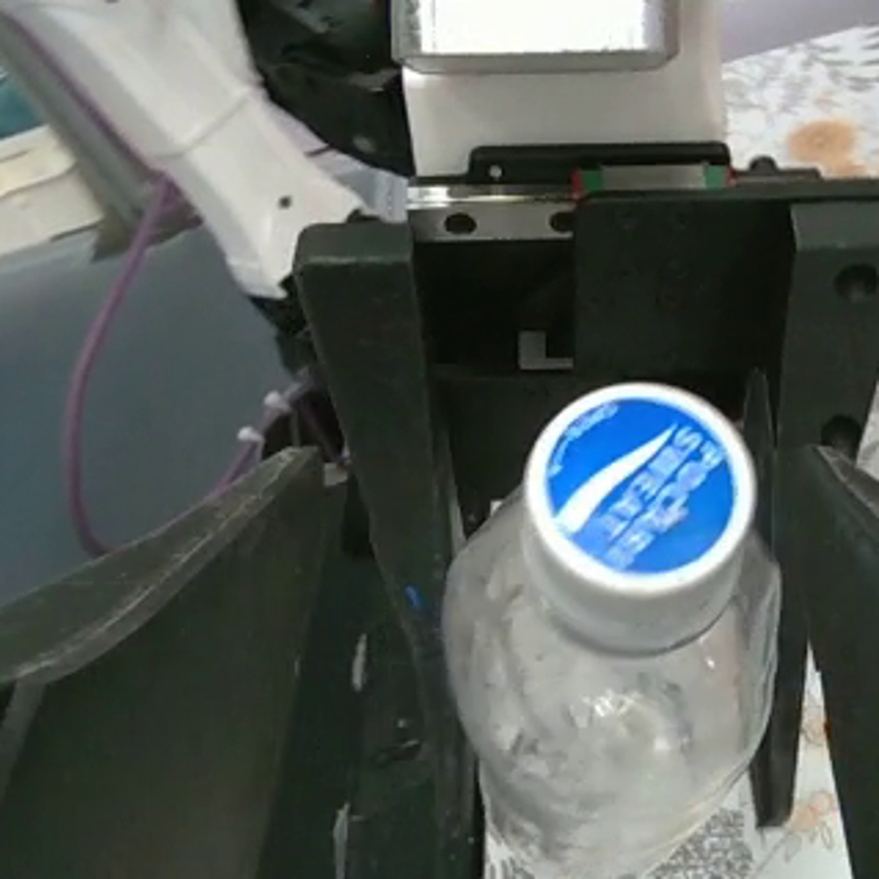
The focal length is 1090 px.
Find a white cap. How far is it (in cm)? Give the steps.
Position in the image: (637, 478)
Endpoints: (640, 384), (640, 651)
Size in pixels = 651 - 384 = 267 px
Real size ≈ 3.7 cm
Distance = focal length * real size / size in pixels = 1090 * 3.7 / 267 = 15.1 cm
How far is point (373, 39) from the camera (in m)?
0.30
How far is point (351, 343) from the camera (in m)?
0.20
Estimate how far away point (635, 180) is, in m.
0.20
